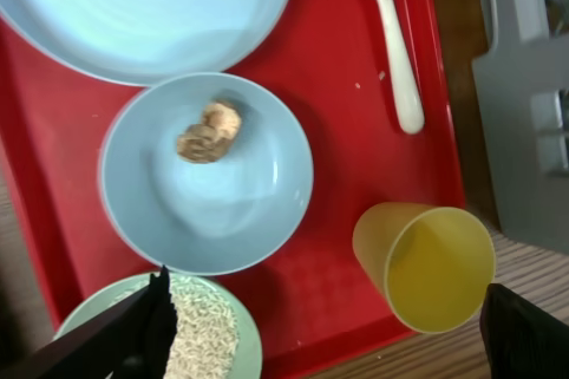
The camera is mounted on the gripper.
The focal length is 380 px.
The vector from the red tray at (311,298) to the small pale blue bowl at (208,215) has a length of 10.2 centimeters.
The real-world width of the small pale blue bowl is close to 12.3 centimeters.
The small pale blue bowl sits 26.1 centimeters from the camera.
